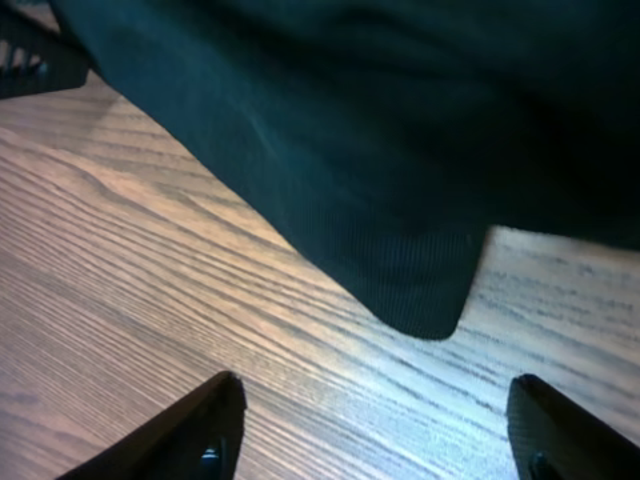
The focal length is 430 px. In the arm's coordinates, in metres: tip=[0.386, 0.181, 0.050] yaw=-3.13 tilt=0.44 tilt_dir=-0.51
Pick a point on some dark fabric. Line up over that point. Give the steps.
Dark fabric: at (407, 122)
Spot straight below the gripper: (440, 307)
Offset right in the image ≈ -0.009 m
Offset up in the image ≈ 0.061 m
Image right, in the arm's axes = (cos(yaw), sin(yaw)) = (cos(-3.13), sin(-3.13)) = (-1.000, -0.012)
Image up, in the arm's axes = (-sin(yaw), cos(yaw)) = (0.012, -1.000)
Move = offset right × image right + offset up × image up = -0.009 × (-1.000, -0.012) + 0.061 × (0.012, -1.000) = (0.010, -0.061) m
Target = tip + move = (0.386, 0.181) + (0.010, -0.061) = (0.396, 0.120) m
Distance to move = √(0.010² + (-0.061)²) = 0.062 m
Lined up before moving (within 0.02 m)? 0.062 ≥ 0.02, so no
